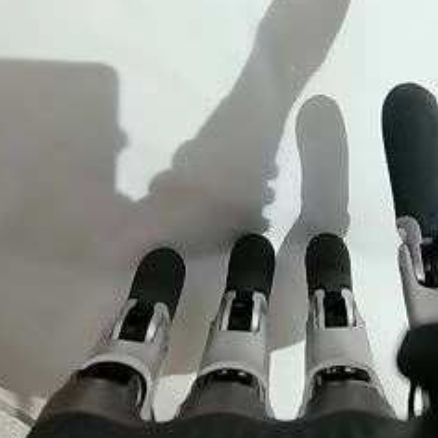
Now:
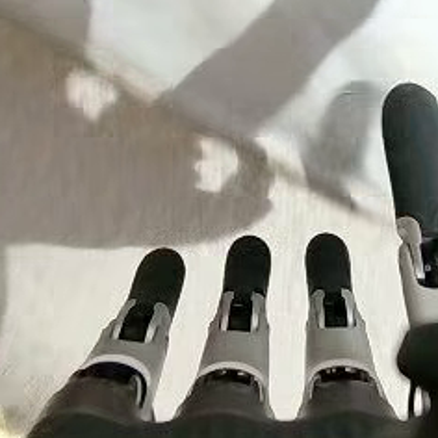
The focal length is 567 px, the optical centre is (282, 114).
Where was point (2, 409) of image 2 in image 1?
out of view
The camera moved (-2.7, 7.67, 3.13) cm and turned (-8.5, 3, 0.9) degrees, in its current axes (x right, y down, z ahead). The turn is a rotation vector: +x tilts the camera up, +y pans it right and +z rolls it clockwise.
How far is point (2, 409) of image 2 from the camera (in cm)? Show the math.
Match in image 1: out of view, so can't triangulate
Depth ≈ 19.2 cm
